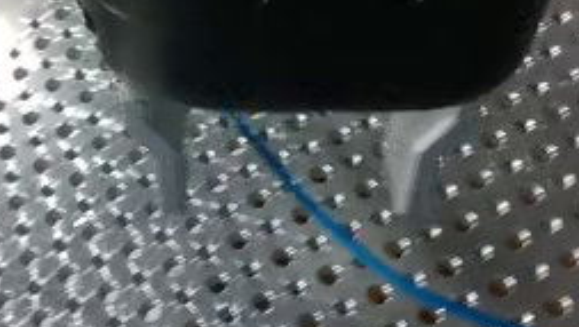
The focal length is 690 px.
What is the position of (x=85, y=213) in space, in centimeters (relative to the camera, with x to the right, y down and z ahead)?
(-8.8, 2.2, 29.5)

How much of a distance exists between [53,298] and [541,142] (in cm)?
20.8

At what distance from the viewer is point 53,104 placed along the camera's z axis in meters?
0.325

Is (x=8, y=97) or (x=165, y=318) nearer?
(x=165, y=318)

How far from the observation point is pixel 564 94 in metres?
0.300

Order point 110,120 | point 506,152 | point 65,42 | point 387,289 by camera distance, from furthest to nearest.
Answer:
point 65,42
point 110,120
point 506,152
point 387,289

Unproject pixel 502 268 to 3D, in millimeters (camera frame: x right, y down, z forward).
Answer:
(79, 39, 268)

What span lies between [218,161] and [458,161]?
10.0 cm

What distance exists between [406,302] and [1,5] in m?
0.255

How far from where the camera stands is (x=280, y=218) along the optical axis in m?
0.285

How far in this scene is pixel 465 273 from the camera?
0.269 metres

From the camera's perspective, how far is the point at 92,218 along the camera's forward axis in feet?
0.965

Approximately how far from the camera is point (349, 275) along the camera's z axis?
272 millimetres

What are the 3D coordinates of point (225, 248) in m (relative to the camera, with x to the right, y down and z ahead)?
(-0.026, 0.034, 0.281)

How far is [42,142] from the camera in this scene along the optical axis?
31.5 cm

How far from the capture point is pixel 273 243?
0.921 ft

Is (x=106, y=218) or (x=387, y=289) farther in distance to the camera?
(x=106, y=218)

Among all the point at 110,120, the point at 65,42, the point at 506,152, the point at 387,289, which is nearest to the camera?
the point at 387,289

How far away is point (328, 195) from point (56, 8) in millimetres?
178

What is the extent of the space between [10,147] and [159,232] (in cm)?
8.8

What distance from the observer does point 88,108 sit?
322 millimetres

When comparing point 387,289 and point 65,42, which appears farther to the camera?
point 65,42

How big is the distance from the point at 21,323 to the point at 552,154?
0.734 feet
